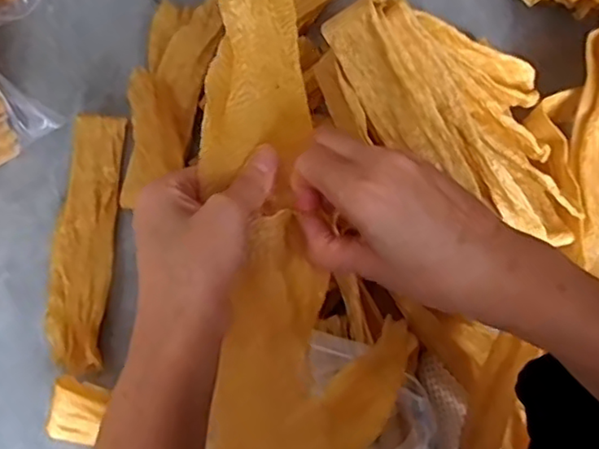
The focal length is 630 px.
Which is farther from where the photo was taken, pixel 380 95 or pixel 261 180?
pixel 380 95

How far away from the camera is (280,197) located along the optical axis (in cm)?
36.4

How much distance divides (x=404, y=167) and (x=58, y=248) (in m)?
0.617

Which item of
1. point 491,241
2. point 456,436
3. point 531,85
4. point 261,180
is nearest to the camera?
point 491,241

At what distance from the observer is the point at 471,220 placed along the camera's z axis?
31.4 cm

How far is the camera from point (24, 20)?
962 millimetres

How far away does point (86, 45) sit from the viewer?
0.931 meters

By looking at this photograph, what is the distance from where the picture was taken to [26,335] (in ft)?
2.629

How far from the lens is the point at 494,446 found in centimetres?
66.1

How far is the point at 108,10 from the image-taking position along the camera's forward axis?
0.944 meters

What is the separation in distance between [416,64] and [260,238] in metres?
0.353

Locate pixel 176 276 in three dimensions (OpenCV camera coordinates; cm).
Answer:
(-5.9, 2.4, 29.9)

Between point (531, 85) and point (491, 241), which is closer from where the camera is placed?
point (491, 241)

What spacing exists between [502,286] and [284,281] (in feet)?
0.367

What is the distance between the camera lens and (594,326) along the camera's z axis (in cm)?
30.8

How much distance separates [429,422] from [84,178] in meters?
0.538

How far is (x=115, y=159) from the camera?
85.9 cm

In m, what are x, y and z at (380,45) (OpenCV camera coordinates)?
(0.080, -0.177, 0.614)

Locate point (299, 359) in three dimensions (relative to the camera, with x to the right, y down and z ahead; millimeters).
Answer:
(0, 72, 341)

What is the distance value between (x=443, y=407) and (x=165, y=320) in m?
0.524

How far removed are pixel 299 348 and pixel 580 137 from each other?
2.044 feet

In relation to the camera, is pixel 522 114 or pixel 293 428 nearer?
pixel 293 428

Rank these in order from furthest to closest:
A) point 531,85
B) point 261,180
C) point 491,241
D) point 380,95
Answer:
1. point 531,85
2. point 380,95
3. point 261,180
4. point 491,241
